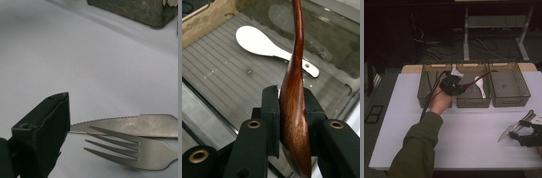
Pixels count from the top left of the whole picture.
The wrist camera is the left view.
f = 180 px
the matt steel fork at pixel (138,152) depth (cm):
13
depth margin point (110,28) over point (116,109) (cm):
8
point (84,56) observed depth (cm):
21
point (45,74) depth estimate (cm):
21
